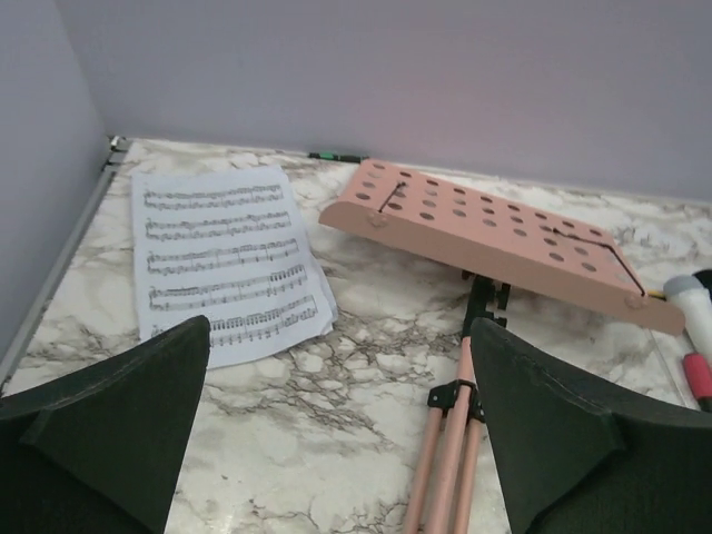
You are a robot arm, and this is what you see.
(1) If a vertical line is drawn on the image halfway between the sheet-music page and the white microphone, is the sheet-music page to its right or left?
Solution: left
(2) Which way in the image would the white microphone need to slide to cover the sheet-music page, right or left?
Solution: left
